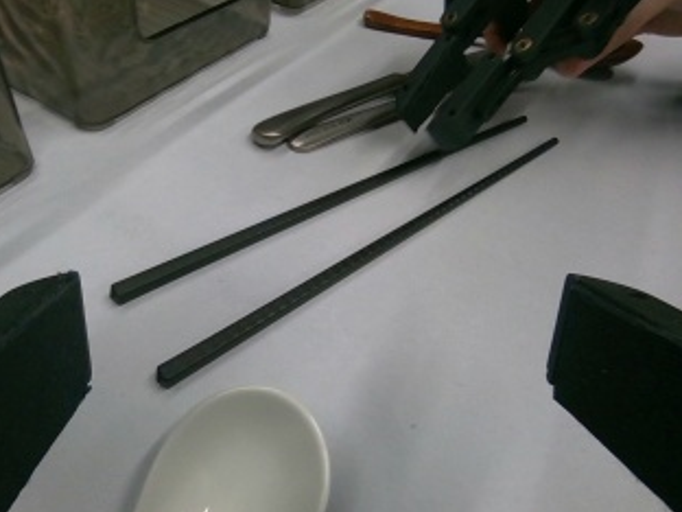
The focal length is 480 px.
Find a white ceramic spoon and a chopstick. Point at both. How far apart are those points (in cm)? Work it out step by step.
White ceramic spoon: pixel (241, 467), depth ≈ 12.2 cm
Chopstick: pixel (200, 355), depth ≈ 15.0 cm
Difference in the image plane ≈ 2.7 cm
Depth difference = 15.0 − 12.2 = 2.8 cm
Distance = √(difference in the image plane² + depth difference²) = √(2.7² + 2.8²) = 3.9 cm
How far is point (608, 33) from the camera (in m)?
0.180
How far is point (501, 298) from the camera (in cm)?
18.1
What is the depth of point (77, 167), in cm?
20.3
